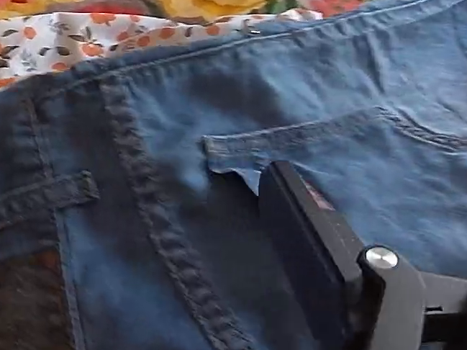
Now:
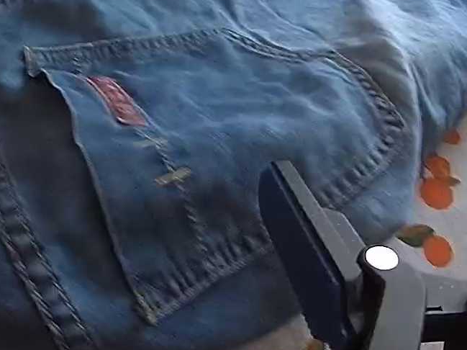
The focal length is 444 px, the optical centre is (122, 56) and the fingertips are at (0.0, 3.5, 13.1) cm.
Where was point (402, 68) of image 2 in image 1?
out of view
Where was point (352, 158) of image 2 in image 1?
out of view
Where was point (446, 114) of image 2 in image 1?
out of view
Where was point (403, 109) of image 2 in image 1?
out of view
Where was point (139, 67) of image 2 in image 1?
[314, 156]
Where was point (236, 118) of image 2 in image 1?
[424, 227]
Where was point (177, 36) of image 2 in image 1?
[342, 118]
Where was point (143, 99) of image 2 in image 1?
[336, 203]
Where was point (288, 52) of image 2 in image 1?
[437, 136]
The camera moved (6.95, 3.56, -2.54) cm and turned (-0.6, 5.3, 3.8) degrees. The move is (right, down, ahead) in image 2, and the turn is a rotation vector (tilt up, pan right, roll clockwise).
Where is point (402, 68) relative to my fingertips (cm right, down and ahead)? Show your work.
Match in image 1: out of view, so can't triangulate
Depth ≈ 19.4 cm
Right of the camera ≈ 14.3 cm
Down from the camera ≈ 0.6 cm
From the fingertips = (right, down, depth) − fingertips = (14.3, 0.6, 19.4) − (0.0, 3.5, 13.1) = (14.3, -2.9, 6.3) cm
Is that point where the fingertips would close? no
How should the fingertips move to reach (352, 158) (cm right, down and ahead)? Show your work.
Match in image 1: out of view, so can't triangulate
Depth ≈ 15.8 cm
Right of the camera ≈ 9.2 cm
Down from the camera ≈ 4.1 cm
From the fingertips = (right, down, depth) − fingertips = (9.2, 4.1, 15.8) − (0.0, 3.5, 13.1) = (9.2, 0.6, 2.7) cm
Is that point where the fingertips would close? no
